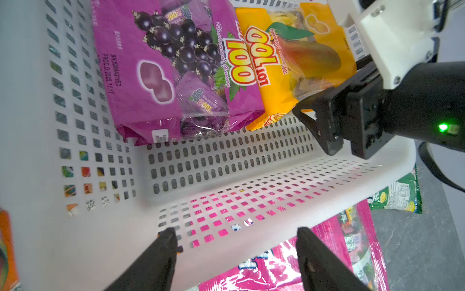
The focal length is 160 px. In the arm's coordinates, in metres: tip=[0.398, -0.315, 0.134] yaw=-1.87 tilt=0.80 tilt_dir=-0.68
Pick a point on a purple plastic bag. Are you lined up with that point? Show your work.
Purple plastic bag: pixel (156, 75)
Where the gripper would land if it went straight down: (223, 228)
Gap right in the picture ≈ -0.057 m
Gap up in the picture ≈ 0.116 m
Picture right, in the arm's axes = (cos(yaw), sin(yaw)) = (cos(-1.87), sin(-1.87)) = (-0.295, -0.956)
Picture up, in the arm's axes = (-sin(yaw), cos(yaw)) = (0.956, -0.295)
Move = gap right × picture right + gap up × picture up = -0.057 × (-0.295, -0.956) + 0.116 × (0.956, -0.295) = (0.128, 0.020) m
Goal = tip + move = (0.398, -0.315) + (0.128, 0.020) = (0.526, -0.295) m
Length of the move = √(0.128² + 0.020²) = 0.130 m
Lined up (within 0.02 m)? 0.130 ≥ 0.02, so no
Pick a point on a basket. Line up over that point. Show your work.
Basket: pixel (226, 161)
Where the gripper would land if it went straight down: (223, 228)
Gap right in the picture ≈ 0.031 m
Gap up in the picture ≈ 0.059 m
Picture right, in the arm's axes = (cos(yaw), sin(yaw)) = (cos(-1.87), sin(-1.87)) = (-0.295, -0.956)
Picture up, in the arm's axes = (-sin(yaw), cos(yaw)) = (0.956, -0.295)
Move = gap right × picture right + gap up × picture up = 0.031 × (-0.295, -0.956) + 0.059 × (0.956, -0.295) = (0.047, -0.047) m
Goal = tip + move = (0.398, -0.315) + (0.047, -0.047) = (0.445, -0.362) m
Length of the move = √(0.047² + (-0.047)²) = 0.066 m
Already lined up (within 0.02 m)? 0.066 ≥ 0.02, so no
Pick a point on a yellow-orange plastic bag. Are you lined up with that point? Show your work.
Yellow-orange plastic bag: pixel (301, 63)
Where the gripper would land if it went straight down: (223, 228)
Gap right in the picture ≈ 0.096 m
Gap up in the picture ≈ 0.159 m
Picture right, in the arm's axes = (cos(yaw), sin(yaw)) = (cos(-1.87), sin(-1.87)) = (-0.295, -0.956)
Picture up, in the arm's axes = (-sin(yaw), cos(yaw)) = (0.956, -0.295)
Move = gap right × picture right + gap up × picture up = 0.096 × (-0.295, -0.956) + 0.159 × (0.956, -0.295) = (0.124, -0.139) m
Goal = tip + move = (0.398, -0.315) + (0.124, -0.139) = (0.522, -0.454) m
Length of the move = √(0.124² + (-0.139)²) = 0.186 m
Lined up (within 0.02 m)? 0.186 ≥ 0.02, so no
